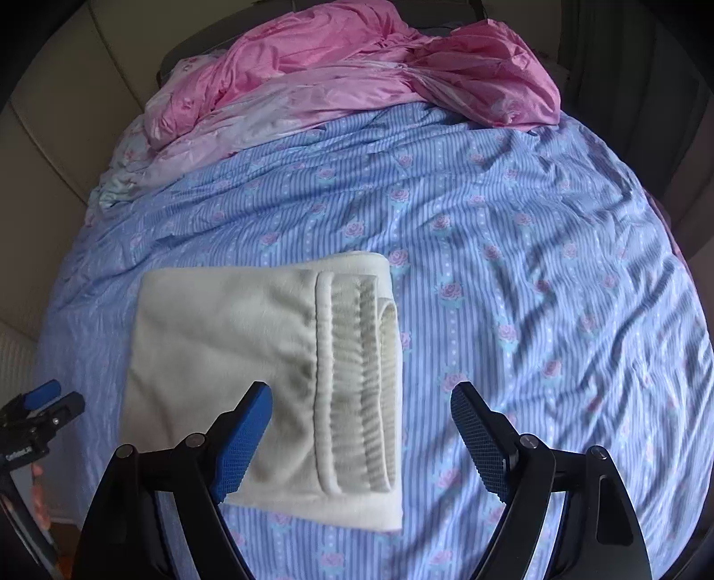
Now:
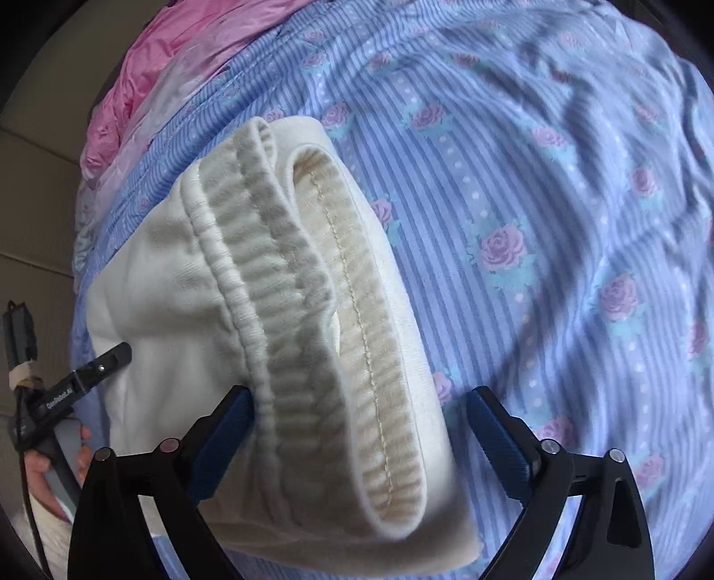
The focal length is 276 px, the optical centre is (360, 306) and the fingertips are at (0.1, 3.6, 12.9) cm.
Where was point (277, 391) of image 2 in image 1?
[336, 417]
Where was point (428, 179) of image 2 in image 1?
[434, 333]
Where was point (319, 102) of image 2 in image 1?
[390, 236]
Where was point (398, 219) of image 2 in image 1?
[411, 349]
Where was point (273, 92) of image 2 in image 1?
[361, 199]
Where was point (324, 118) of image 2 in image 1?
[391, 255]
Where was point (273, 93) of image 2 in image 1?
[361, 203]
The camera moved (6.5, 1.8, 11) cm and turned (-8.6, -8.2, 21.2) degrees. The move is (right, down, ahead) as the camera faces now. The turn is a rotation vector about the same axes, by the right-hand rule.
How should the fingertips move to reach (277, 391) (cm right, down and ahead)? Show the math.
Same point in image 1: (336, 417)
Lens distortion: small
Without the rotation = (336, 417) rotated by (8.6, 8.2, -21.2) degrees = (408, 367)
Shift in x = 408 − 277 = 131 px
Pixels from centre = 408 − 360 = 48 px
Depth = (focal length × move right − pixels from centre × move ahead) / shift = (276 × 6.5 − 48 × 11) / 131 = (1794 − 528) / 131 = 1266 / 131 = 9.7 cm
Right of the camera ≈ -3.1 cm
Down from the camera ≈ 3.2 cm
Offset = (right, down, depth) − fingertips = (-3.1, 3.2, 9.7) − (0.1, 3.6, 12.9) = (-3.2, -0.4, -3.2) cm
Between the fingers? maybe
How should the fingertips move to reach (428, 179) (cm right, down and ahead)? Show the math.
Same point in image 1: (434, 333)
Lens distortion: too large to triangulate
Depth by eye ≈ 12.0 cm
Right of the camera ≈ 3.3 cm
Down from the camera ≈ -6.2 cm
Offset = (right, down, depth) − fingertips = (3.3, -6.2, 12.0) − (0.1, 3.6, 12.9) = (3.2, -9.8, -0.9) cm
Between the fingers? no
